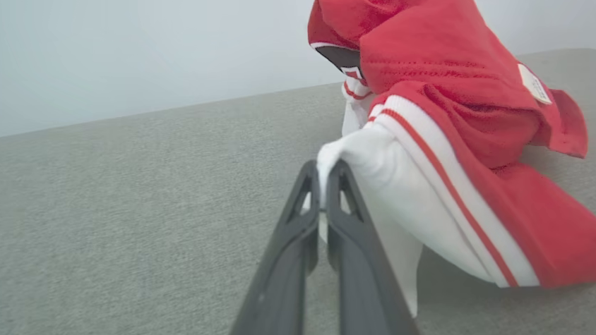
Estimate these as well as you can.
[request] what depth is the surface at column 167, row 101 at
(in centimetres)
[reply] 54.1
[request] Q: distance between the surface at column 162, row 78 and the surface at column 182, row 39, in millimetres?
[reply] 68
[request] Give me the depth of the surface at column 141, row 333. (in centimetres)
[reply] 16.8
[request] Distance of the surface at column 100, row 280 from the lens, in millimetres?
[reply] 193
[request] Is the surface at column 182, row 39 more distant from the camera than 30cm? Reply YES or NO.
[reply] YES
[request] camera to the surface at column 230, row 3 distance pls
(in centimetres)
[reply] 49.5
